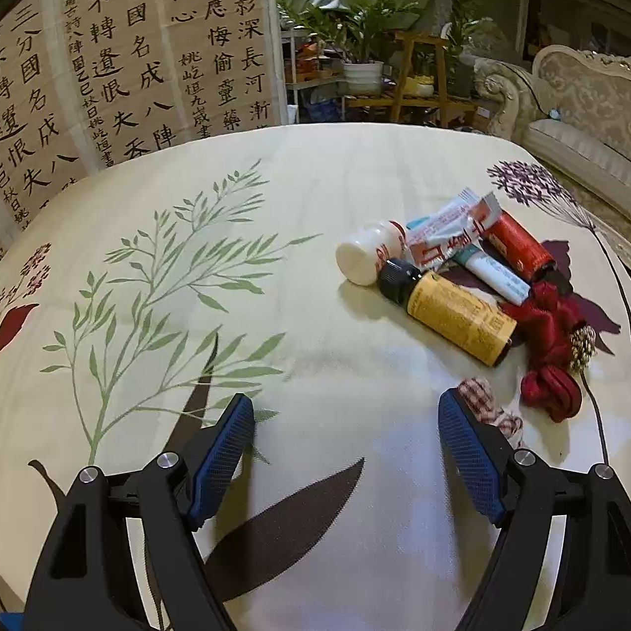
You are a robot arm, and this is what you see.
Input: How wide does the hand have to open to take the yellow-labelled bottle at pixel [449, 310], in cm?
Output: about 2.3cm
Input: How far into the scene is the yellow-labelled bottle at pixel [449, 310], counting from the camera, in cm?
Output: about 12.6cm
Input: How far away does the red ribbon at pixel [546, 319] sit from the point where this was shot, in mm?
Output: about 116mm
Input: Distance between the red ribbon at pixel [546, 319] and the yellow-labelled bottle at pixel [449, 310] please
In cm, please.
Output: about 4.7cm
